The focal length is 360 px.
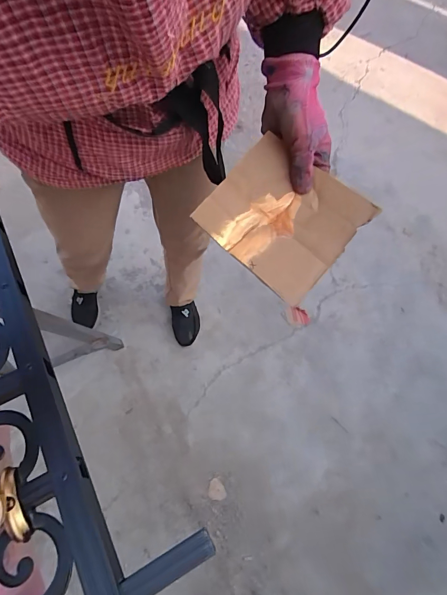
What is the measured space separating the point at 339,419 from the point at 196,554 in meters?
0.733

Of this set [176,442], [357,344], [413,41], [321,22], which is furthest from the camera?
[413,41]

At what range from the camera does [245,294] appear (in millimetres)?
1177

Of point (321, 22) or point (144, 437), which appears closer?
point (321, 22)

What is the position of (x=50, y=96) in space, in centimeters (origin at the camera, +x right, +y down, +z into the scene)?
(-13.1, -15.2, 27.1)

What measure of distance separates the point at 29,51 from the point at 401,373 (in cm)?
111.7

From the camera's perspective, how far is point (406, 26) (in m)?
1.752

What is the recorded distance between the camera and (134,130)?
407 mm

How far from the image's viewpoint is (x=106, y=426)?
1.015 m

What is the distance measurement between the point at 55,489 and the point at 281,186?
418 mm

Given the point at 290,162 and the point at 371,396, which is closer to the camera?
the point at 290,162

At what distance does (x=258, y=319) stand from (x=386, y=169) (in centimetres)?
96.4

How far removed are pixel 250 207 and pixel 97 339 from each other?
2.432ft

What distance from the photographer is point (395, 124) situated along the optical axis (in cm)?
156.9

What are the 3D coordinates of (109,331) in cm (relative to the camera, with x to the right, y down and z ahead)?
(-36.2, 10.8, 114.1)

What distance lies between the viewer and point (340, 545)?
35.66 inches

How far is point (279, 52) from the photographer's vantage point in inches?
14.67

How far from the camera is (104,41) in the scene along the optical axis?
25.1 cm

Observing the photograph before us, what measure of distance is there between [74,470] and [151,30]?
1.385 ft

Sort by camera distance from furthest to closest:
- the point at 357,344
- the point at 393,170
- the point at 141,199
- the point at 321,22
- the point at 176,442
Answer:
1. the point at 393,170
2. the point at 141,199
3. the point at 357,344
4. the point at 176,442
5. the point at 321,22

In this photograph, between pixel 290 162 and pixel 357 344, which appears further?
pixel 357 344

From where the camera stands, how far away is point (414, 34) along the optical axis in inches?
69.08

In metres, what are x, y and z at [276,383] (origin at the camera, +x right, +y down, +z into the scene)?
(0.157, 0.254, 1.062)
